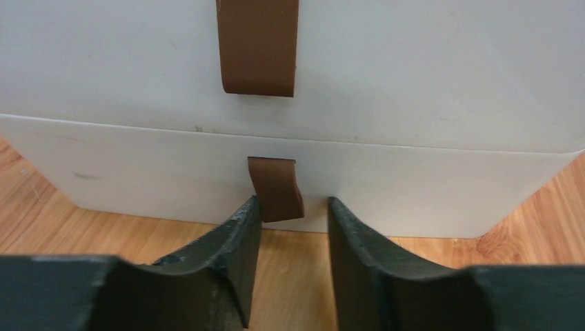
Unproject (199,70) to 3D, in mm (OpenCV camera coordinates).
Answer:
(-31, -30, 92)

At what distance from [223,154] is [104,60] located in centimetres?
5.1

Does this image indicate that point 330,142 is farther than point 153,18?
Yes

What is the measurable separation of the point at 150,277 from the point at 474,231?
16.9cm

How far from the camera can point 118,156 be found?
5.04 inches

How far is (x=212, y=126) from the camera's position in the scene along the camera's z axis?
10.9 cm

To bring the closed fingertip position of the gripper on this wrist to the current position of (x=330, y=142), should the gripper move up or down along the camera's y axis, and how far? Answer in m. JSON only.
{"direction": "up", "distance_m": 0.027}

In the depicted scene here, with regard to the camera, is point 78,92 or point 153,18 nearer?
point 153,18

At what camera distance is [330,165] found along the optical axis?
0.398 feet

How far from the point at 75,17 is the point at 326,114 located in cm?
7.8

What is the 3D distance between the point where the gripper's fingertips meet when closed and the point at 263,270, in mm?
42

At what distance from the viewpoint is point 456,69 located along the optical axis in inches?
3.38

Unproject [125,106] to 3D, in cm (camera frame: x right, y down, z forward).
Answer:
(-6.1, -2.2, 10.5)

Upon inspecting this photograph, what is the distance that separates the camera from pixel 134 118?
109 millimetres

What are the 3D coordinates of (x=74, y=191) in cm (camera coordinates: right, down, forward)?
(-12.0, 1.2, 15.8)

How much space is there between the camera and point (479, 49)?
8.1 centimetres

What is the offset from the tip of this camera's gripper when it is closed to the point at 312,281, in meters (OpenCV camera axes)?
(0.009, 0.042, 0.007)

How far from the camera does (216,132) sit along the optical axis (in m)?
0.111

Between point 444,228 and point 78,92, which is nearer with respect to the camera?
point 78,92

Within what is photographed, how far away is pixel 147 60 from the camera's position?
9.1 cm

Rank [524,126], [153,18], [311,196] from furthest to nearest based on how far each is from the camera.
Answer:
1. [311,196]
2. [524,126]
3. [153,18]

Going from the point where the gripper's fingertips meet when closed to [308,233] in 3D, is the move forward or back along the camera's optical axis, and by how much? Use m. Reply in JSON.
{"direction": "forward", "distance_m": 0.024}

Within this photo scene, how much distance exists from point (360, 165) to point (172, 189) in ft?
0.300

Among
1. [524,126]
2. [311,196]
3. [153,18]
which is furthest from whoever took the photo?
[311,196]

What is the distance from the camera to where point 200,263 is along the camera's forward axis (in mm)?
70

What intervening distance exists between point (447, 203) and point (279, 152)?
8.5cm

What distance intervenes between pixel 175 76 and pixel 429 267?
0.091 meters
